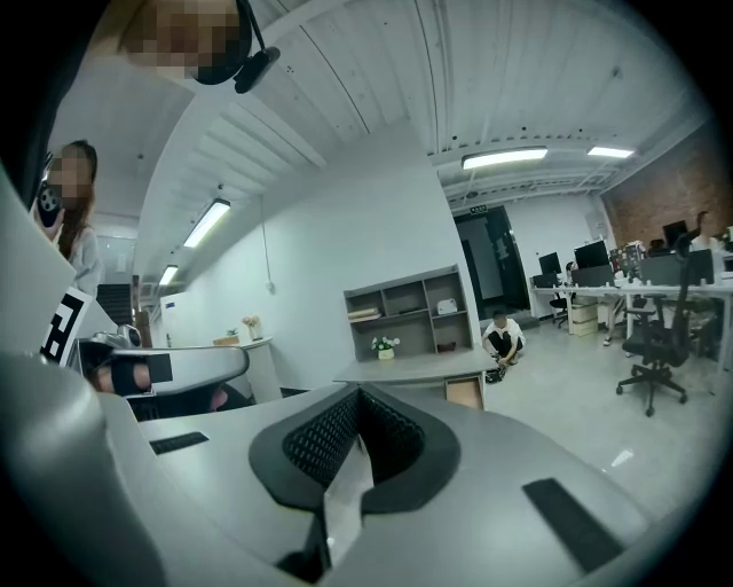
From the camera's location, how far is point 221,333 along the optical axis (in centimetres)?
229.3

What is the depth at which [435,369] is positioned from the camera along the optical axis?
0.914m

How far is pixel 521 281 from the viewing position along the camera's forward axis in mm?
2958

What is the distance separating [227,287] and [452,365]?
290.4cm

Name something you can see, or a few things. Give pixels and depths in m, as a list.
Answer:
- crouching person (502, 338): 1.814 m
- grey desk (418, 370): 0.966 m

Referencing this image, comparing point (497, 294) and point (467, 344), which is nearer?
point (467, 344)

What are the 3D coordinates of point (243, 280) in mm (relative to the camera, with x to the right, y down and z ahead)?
(-1602, -216, 2019)

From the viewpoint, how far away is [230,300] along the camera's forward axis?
7.042 ft

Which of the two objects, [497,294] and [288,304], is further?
[497,294]

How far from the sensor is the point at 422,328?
4.205 ft

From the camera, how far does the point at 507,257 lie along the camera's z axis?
10.620ft

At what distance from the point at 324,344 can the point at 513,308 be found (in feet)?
13.821

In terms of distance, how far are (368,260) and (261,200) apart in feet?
5.744

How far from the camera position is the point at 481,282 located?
3.732m

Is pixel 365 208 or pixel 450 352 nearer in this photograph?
pixel 450 352

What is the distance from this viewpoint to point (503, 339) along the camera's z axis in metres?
1.801

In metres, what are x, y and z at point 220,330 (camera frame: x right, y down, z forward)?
(-2.330, 0.556, 2.303)

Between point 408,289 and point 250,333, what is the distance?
1906mm
